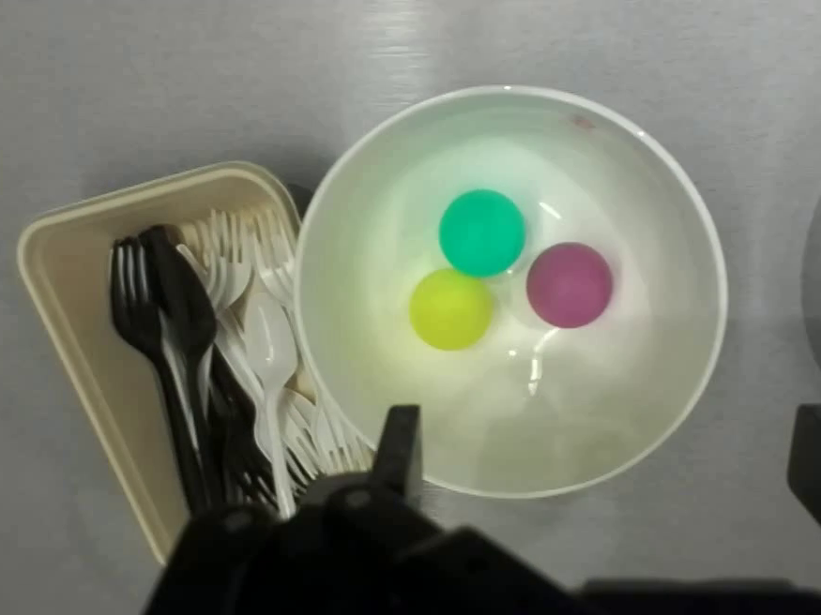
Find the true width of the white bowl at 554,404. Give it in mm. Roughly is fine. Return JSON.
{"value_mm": 178}
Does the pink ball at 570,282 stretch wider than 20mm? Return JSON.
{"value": true}
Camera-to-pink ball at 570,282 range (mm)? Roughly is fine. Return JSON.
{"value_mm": 319}
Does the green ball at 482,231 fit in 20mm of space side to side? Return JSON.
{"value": false}
